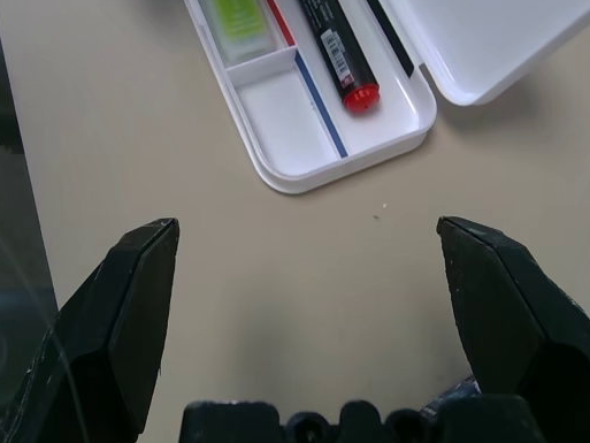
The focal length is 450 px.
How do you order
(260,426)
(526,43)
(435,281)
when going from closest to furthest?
(260,426) → (526,43) → (435,281)

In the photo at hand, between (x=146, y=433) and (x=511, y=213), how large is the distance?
184 millimetres

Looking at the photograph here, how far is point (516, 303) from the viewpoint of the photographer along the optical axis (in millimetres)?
86

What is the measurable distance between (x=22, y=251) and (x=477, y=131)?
902 mm

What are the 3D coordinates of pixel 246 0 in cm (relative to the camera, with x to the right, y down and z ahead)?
(-2.4, -10.8, 21.7)

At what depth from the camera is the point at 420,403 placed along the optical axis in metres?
0.190

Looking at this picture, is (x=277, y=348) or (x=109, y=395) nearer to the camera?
(x=109, y=395)

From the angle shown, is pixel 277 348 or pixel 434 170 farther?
pixel 434 170

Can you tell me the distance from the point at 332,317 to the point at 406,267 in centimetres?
4.0

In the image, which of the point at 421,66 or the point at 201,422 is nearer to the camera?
the point at 201,422

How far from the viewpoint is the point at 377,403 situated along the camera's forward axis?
189 millimetres

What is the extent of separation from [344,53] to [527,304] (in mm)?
158

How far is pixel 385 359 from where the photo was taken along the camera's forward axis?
19.3cm

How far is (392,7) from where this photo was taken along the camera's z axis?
0.219 meters

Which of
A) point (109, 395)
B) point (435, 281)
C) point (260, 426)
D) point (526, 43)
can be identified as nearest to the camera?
point (260, 426)

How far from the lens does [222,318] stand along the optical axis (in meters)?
0.193

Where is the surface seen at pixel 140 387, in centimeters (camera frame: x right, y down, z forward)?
(-3.2, 3.4, 9.2)

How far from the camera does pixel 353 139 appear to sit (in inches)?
8.32

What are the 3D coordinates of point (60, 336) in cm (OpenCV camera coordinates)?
(-4.1, 2.0, 7.8)

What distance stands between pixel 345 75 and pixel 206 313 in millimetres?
124

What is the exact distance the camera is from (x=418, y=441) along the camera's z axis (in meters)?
0.062

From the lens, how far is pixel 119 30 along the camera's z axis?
0.223m

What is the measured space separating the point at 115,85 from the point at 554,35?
187 millimetres
